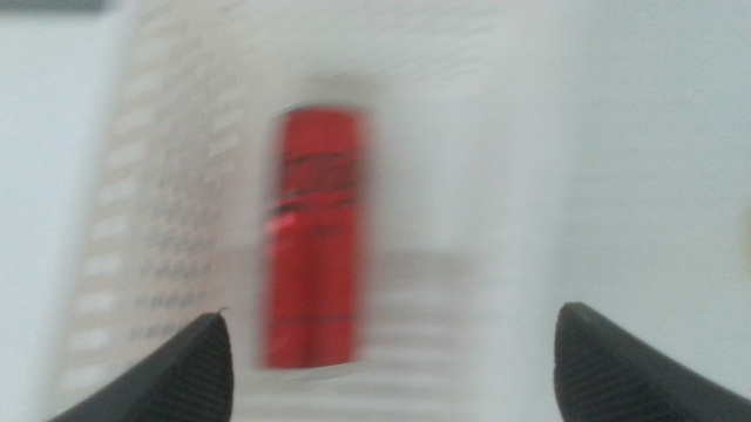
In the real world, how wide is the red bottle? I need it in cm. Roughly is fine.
~5 centimeters.
